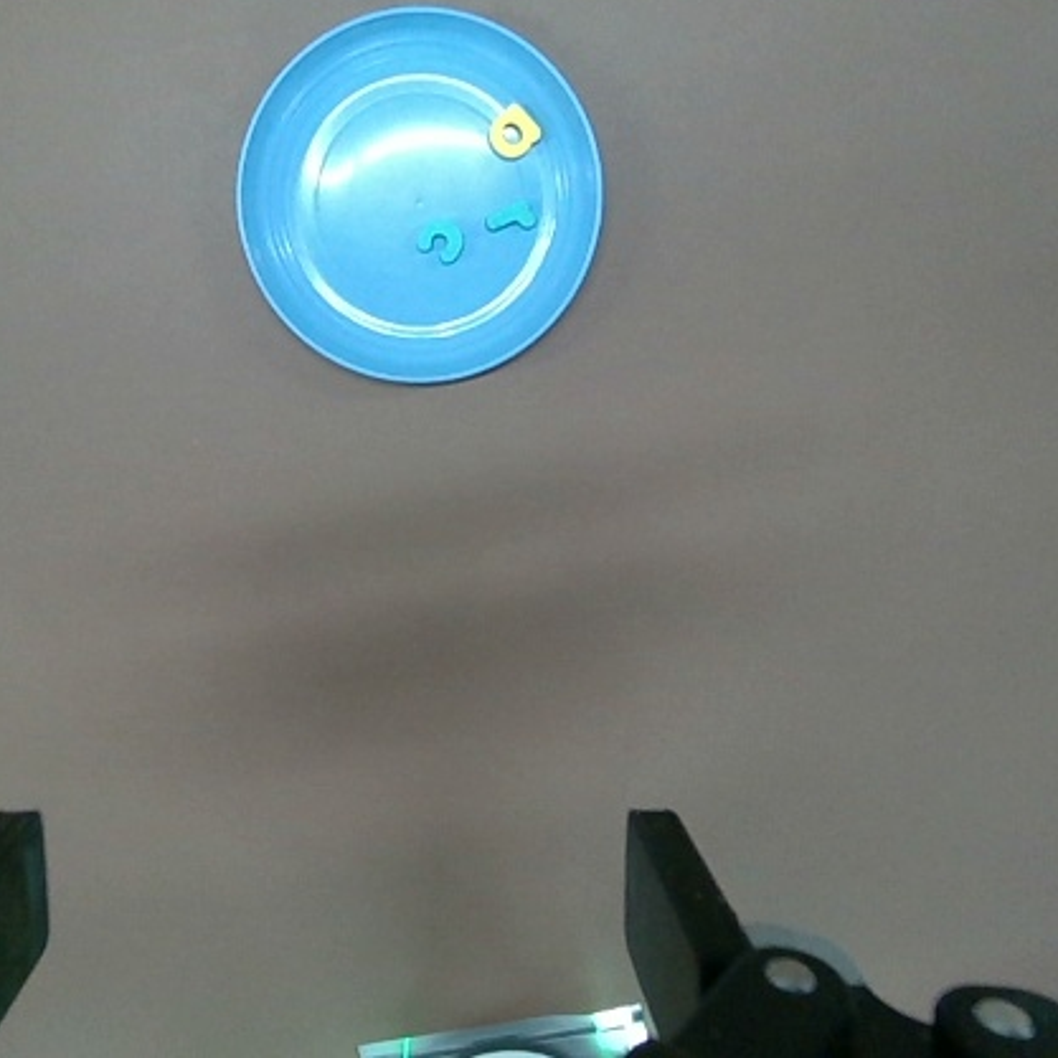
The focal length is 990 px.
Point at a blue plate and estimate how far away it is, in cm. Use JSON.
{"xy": [369, 285], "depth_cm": 55.4}
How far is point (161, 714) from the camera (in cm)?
61.7
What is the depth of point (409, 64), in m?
0.529
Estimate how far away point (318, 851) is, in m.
0.634
